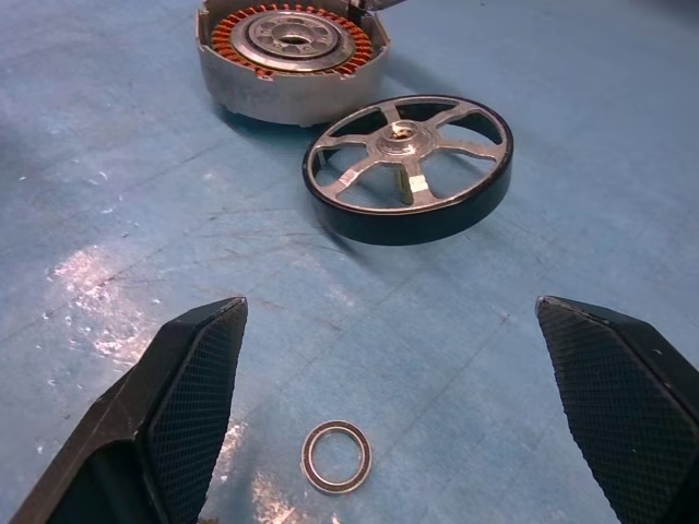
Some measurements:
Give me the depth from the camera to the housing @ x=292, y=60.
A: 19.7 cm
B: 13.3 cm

A

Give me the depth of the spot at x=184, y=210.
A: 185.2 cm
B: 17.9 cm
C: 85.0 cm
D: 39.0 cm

B

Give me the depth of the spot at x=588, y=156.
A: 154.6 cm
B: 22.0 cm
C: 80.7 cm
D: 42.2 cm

B

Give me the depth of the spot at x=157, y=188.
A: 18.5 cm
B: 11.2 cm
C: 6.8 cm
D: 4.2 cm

A

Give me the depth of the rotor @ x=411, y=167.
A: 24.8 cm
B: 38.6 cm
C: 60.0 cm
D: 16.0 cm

D

